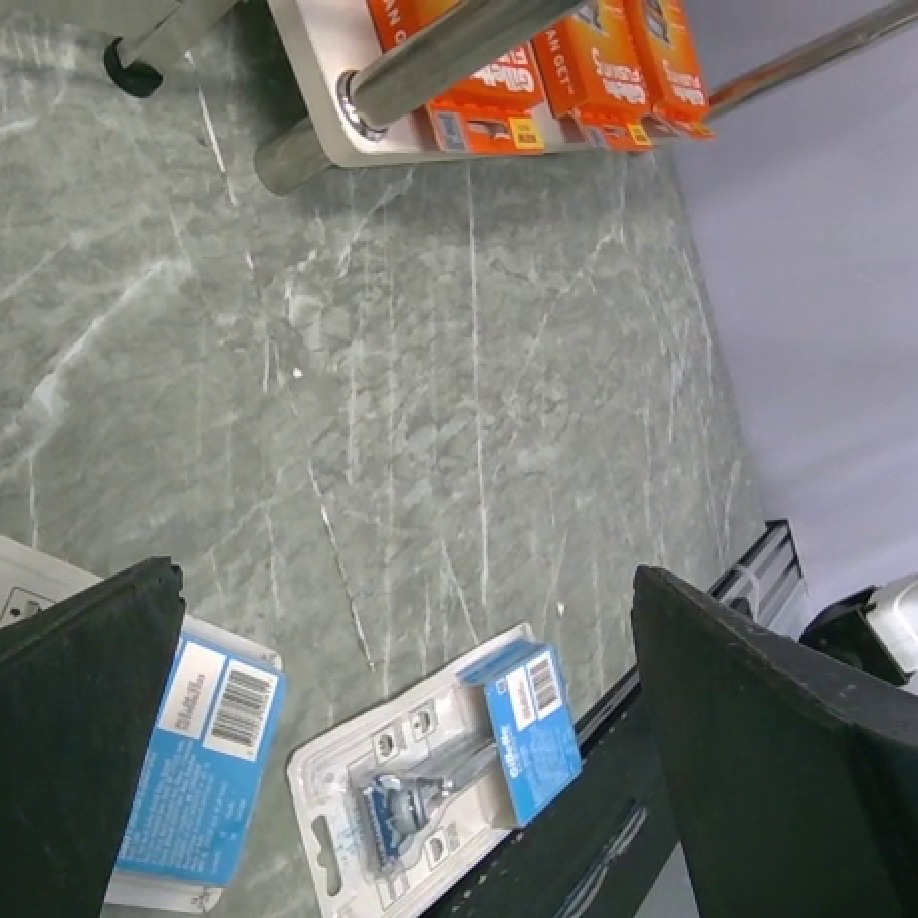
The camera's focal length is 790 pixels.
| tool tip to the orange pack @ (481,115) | 31 cm |
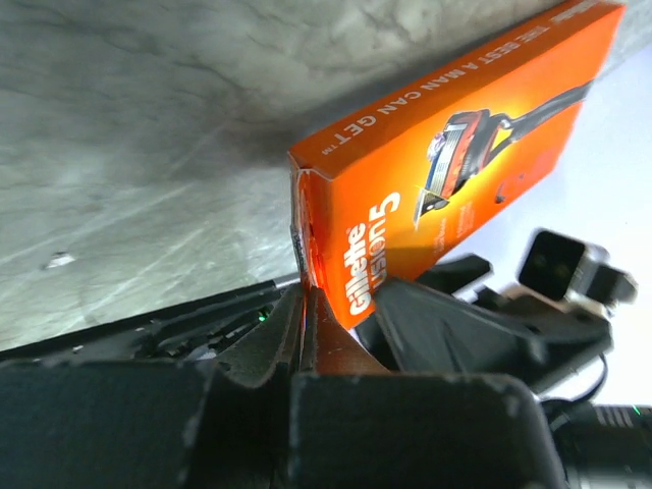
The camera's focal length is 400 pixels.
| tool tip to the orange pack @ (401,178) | 6 cm |
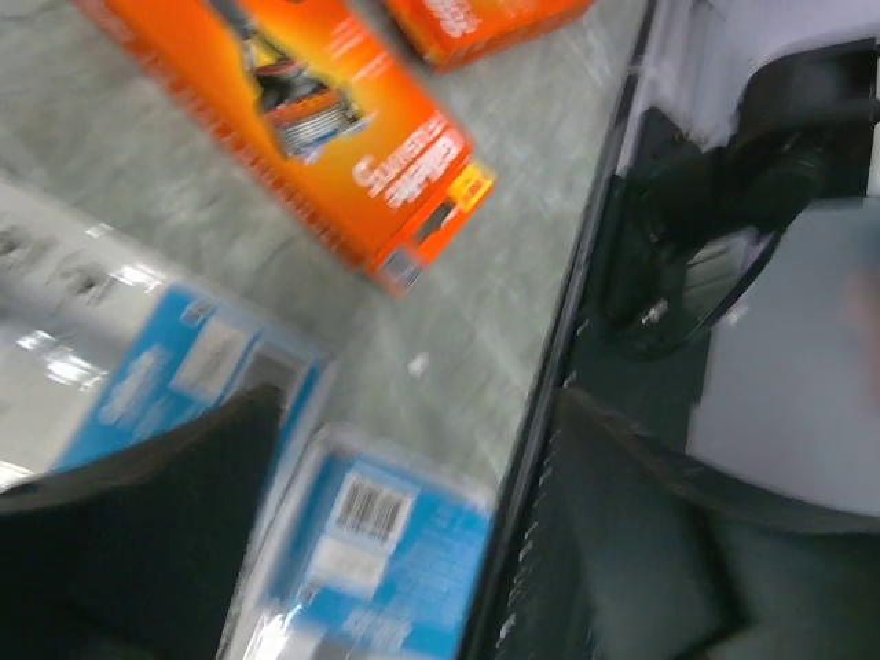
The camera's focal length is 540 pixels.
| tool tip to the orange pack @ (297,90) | 18 cm |
